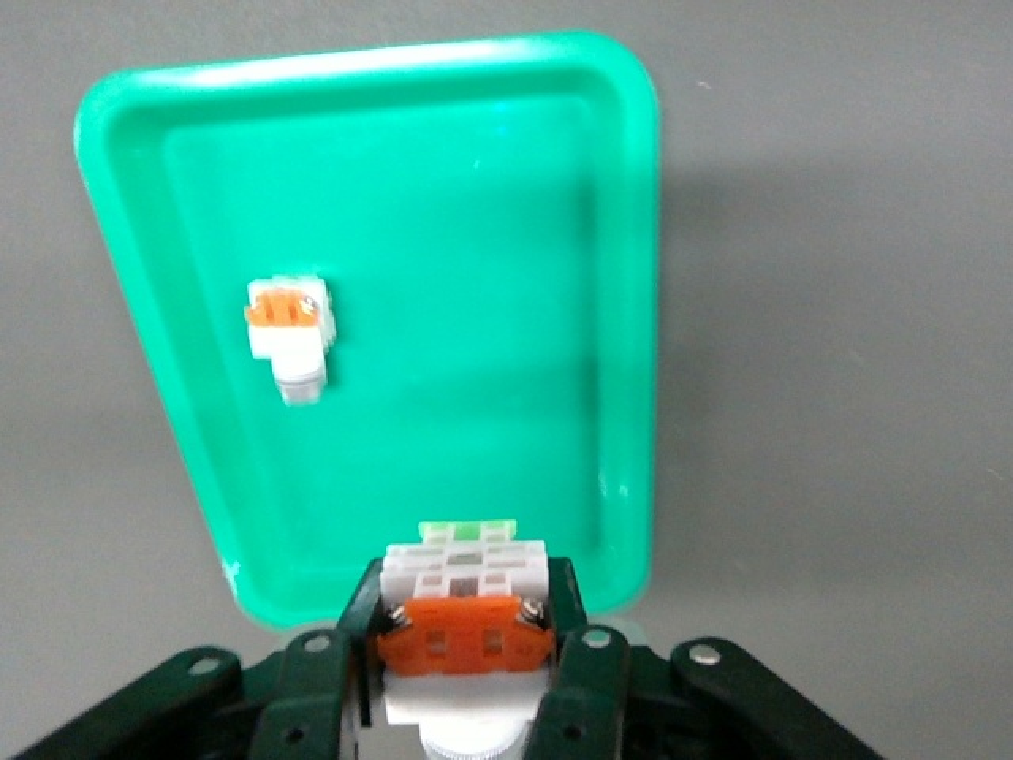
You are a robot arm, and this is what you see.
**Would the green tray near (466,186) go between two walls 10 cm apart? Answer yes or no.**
No

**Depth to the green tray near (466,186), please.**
30.8 cm

